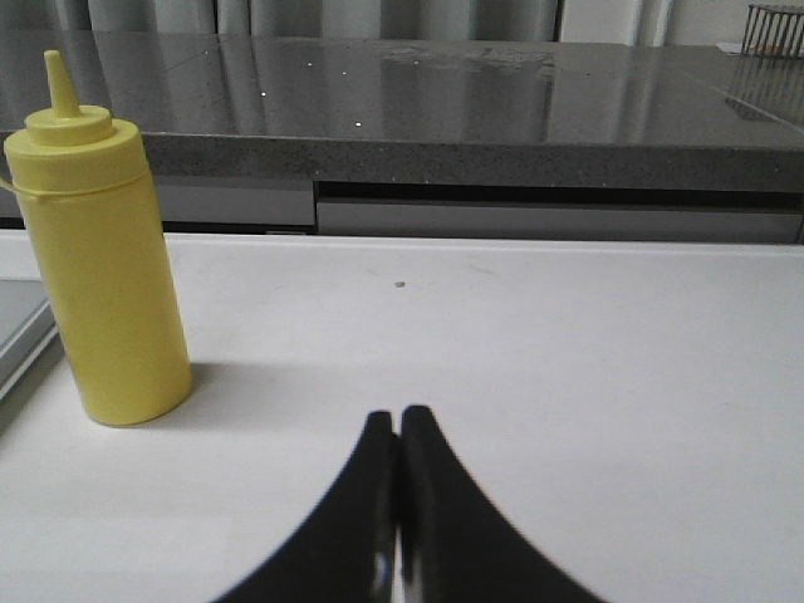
Is it a move to the right to line the TCP up with the bottle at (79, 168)?
no

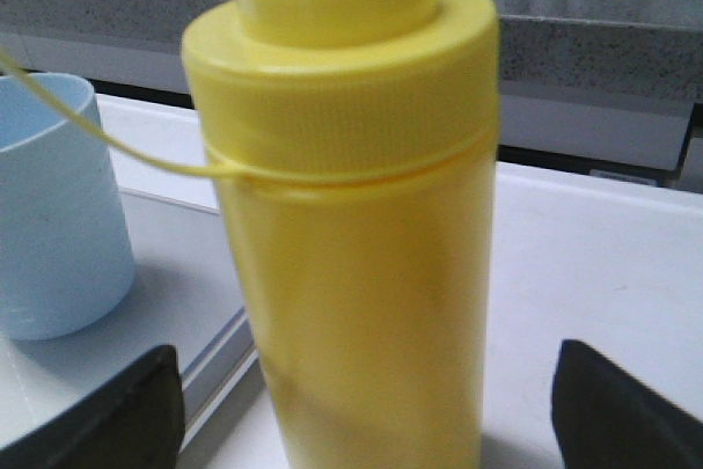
Is it a move to the right to line the TCP up with the cup at (65, 248)?
no

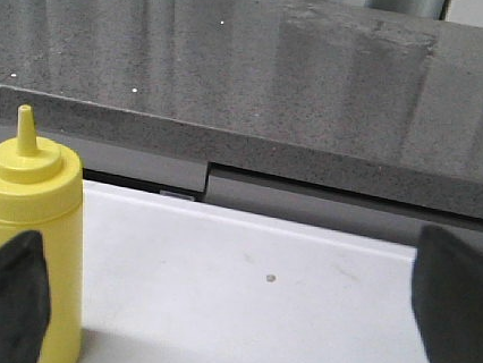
Is it a move to the right to line the TCP up with the bottle at (27, 178)?
no

